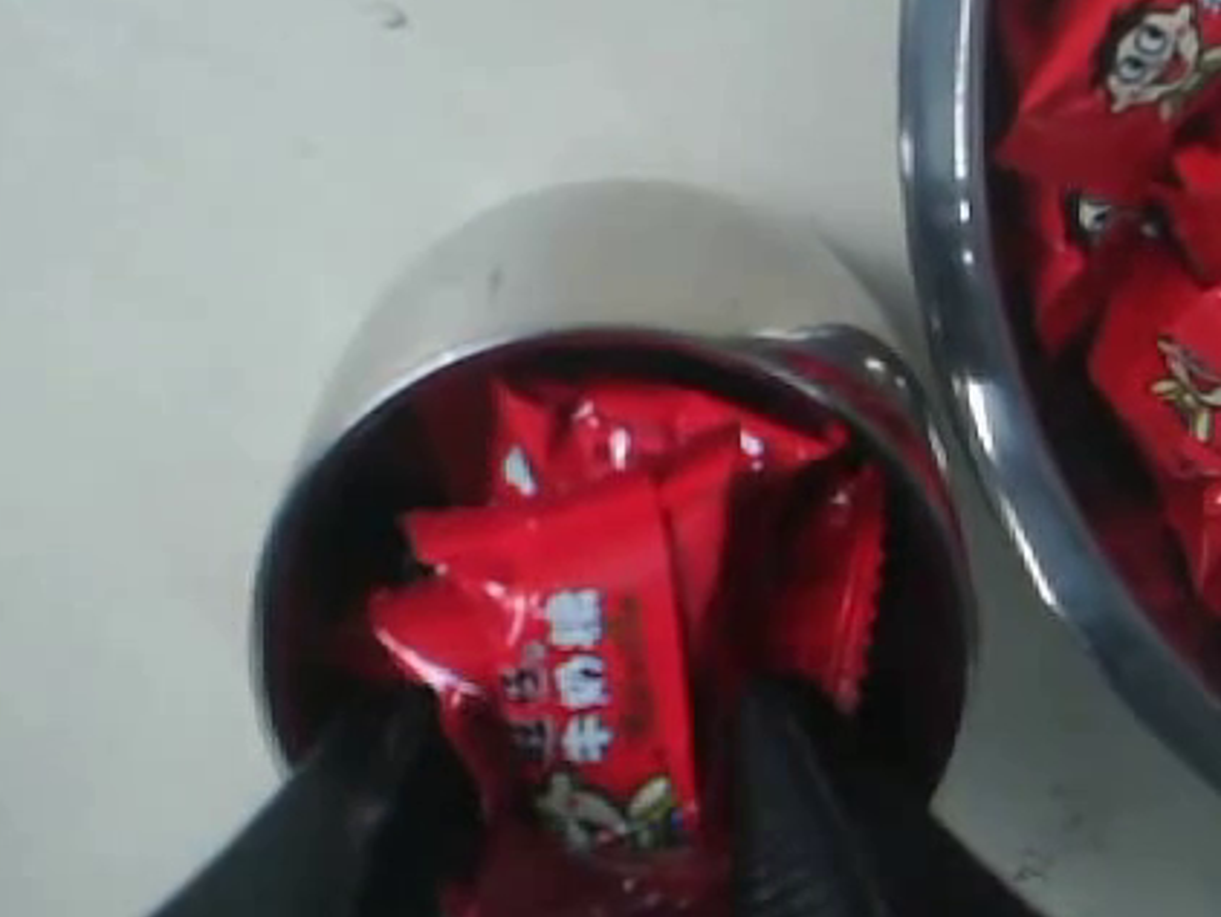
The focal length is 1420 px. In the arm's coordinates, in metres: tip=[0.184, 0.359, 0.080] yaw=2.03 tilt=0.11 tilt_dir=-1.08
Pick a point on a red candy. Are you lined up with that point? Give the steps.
Red candy: pixel (580, 707)
Spot straight below the gripper: (591, 776)
Error right in the image ≈ -0.001 m
Error up in the image ≈ 0.006 m
Image right, in the arm's axes = (cos(yaw), sin(yaw)) = (cos(2.03), sin(2.03)) = (-0.443, 0.896)
Image up, in the arm's axes = (-sin(yaw), cos(yaw)) = (-0.896, -0.443)
Move = error right · image right + error up · image up = -0.001 · (-0.443, 0.896) + 0.006 · (-0.896, -0.443) = (-0.005, -0.004) m
Target = tip + move = (0.184, 0.359) + (-0.005, -0.004) = (0.179, 0.355) m
Distance to move = √((-0.005)² + (-0.004)²) = 0.006 m
Lined up (within 0.02 m)? 0.006 < 0.02, so yes
